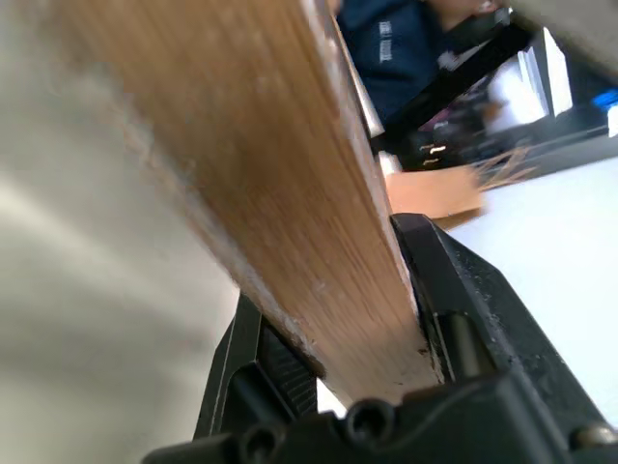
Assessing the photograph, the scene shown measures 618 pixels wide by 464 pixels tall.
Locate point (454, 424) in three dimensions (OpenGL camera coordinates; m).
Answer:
(0.020, -0.026, -0.051)

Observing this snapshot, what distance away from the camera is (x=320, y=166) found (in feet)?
0.206

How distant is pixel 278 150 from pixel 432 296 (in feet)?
0.112

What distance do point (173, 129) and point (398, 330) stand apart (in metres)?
0.050

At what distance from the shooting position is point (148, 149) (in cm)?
6.1

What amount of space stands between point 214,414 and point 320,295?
0.086ft

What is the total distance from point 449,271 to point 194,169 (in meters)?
0.046

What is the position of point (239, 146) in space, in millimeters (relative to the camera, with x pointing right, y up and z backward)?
(-10, 14, -61)

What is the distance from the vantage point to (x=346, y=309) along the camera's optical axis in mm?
62

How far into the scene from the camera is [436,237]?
74 mm

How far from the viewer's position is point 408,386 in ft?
0.251

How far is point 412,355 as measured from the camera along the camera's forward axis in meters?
0.070

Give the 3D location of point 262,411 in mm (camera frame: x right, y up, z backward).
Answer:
(-7, -31, -65)

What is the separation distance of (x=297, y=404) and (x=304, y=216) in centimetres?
3.4

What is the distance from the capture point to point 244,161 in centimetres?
6.2

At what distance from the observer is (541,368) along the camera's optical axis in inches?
2.45

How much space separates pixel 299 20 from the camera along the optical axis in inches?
1.99
